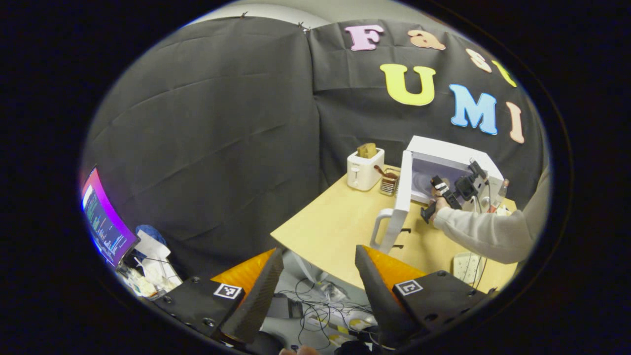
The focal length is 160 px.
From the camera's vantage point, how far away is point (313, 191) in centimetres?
123.1

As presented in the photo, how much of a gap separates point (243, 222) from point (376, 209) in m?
0.726

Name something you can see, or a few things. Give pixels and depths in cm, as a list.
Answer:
- counter [340, 226]: 56.7 cm

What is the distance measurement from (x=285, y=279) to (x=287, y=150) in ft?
3.343

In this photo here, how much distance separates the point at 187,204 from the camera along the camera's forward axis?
55.3 centimetres

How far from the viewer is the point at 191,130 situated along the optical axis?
0.504 metres

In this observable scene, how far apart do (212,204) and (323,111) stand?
1.003 meters

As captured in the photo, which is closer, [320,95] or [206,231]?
[206,231]

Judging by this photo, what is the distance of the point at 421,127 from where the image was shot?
786mm

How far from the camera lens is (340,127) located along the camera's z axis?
1072 millimetres

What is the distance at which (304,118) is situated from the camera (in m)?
0.992

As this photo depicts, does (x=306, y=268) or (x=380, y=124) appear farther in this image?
(x=380, y=124)

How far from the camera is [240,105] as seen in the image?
2.147 feet

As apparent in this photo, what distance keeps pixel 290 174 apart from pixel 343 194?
0.418m

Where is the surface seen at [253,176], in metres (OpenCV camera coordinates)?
(-0.342, -0.023, 0.823)

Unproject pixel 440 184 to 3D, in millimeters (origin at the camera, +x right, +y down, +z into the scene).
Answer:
(408, 18, 394)

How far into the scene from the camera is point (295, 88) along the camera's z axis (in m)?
0.858

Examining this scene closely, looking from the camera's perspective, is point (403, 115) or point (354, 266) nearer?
point (354, 266)
